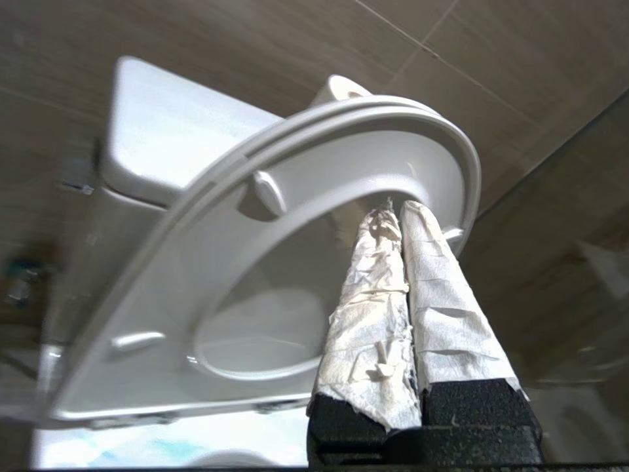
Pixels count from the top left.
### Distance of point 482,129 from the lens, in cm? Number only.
76.6

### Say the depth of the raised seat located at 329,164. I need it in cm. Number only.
35.7

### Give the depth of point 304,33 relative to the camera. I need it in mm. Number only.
552

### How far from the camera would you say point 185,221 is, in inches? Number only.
13.8

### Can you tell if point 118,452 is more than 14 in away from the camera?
Yes

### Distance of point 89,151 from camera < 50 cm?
Yes

